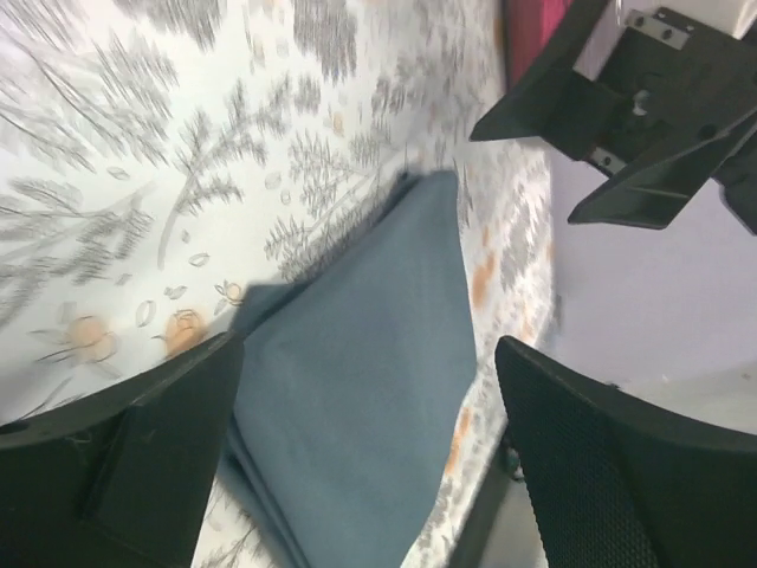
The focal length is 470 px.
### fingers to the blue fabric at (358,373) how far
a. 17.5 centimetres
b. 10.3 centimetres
b

